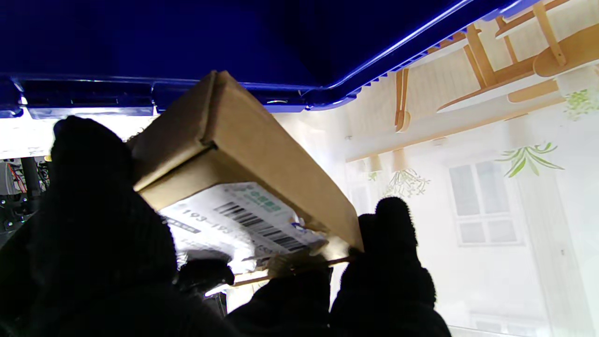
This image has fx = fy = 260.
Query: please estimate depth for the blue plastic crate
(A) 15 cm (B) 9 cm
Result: A
